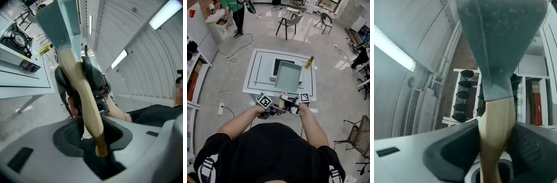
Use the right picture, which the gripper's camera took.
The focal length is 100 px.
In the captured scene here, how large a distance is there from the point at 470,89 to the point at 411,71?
1181 mm

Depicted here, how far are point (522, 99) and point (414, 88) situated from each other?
7.059 ft

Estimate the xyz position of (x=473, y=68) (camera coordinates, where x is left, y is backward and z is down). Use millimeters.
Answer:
(-217, -2546, -605)

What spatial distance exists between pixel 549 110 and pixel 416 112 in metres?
2.579

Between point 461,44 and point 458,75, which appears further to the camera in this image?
point 461,44

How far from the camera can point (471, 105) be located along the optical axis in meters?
1.998

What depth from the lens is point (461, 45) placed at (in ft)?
9.285

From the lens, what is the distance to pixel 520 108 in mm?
1553

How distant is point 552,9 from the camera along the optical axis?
0.614 ft

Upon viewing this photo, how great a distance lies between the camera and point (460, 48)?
281.8 centimetres

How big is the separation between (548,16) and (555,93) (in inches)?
19.35

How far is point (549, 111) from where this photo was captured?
135.8 cm

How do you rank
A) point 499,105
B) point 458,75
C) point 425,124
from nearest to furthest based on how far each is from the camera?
1. point 499,105
2. point 458,75
3. point 425,124

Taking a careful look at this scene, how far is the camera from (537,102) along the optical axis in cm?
152.3

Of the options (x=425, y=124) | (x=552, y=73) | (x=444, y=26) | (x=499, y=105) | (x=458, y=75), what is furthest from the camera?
(x=444, y=26)

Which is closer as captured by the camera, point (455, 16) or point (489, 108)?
point (489, 108)

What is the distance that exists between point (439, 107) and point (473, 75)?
1324 mm

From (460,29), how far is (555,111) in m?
3.394

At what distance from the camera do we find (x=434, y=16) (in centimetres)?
210.2

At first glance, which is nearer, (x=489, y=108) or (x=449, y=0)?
(x=489, y=108)

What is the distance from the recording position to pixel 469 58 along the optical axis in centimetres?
265.0

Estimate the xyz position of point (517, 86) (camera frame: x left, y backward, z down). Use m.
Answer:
(-1.013, -1.681, -0.084)

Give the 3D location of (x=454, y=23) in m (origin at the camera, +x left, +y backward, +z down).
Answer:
(0.470, -2.788, -2.202)
